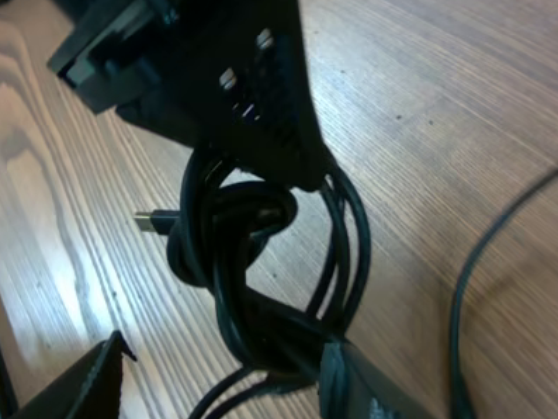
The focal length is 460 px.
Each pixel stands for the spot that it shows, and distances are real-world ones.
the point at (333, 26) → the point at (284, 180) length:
296 millimetres
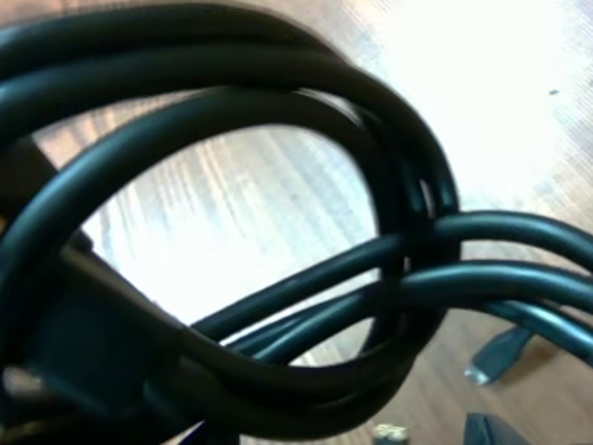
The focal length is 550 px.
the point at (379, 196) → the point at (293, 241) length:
241 millimetres
